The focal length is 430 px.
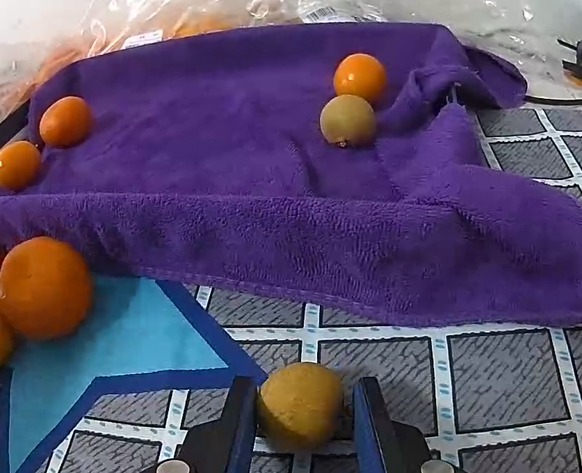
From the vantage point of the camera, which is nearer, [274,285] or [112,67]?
[274,285]

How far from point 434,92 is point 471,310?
11.4 centimetres

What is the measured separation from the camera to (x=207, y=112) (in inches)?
10.48

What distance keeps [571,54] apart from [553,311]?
0.301 m

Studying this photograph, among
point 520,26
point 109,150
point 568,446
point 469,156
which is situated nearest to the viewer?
point 568,446

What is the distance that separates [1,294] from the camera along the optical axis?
14.5cm

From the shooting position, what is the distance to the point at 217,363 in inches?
5.45

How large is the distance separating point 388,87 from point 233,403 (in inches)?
7.90

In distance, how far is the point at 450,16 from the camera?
0.318 meters

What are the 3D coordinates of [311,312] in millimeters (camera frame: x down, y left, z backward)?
(26, -7, -147)

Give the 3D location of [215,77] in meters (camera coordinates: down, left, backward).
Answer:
(-0.121, 0.057, -0.307)

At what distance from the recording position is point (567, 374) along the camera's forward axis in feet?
0.359

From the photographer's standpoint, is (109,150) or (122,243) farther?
(109,150)

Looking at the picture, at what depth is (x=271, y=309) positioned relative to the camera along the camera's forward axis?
0.494 ft

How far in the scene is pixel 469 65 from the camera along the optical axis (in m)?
0.225

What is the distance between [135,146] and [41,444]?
0.182m

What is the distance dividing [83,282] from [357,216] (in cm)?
11.1

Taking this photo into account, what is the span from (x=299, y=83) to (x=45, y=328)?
0.703 ft

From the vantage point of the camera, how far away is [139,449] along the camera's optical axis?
0.388 feet

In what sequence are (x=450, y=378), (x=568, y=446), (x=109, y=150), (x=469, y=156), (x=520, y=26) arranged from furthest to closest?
(x=520, y=26) → (x=109, y=150) → (x=469, y=156) → (x=450, y=378) → (x=568, y=446)

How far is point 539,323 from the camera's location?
12.4cm

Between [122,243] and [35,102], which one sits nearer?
[122,243]

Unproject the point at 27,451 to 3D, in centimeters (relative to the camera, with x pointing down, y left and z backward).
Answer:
(7.4, 9.7, -12.0)
